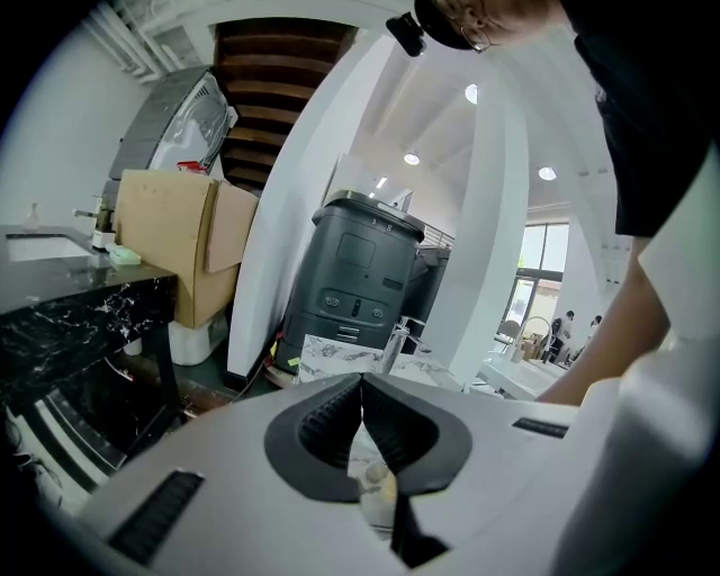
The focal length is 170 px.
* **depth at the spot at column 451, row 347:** 60 centimeters.
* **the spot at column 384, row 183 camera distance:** 467 centimeters.
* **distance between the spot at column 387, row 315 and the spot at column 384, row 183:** 515 centimeters.
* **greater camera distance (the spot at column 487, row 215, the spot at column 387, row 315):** The spot at column 387, row 315.
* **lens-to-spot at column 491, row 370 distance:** 62 centimeters.
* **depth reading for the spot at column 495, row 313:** 58 centimeters.
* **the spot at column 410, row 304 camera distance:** 115 centimeters.
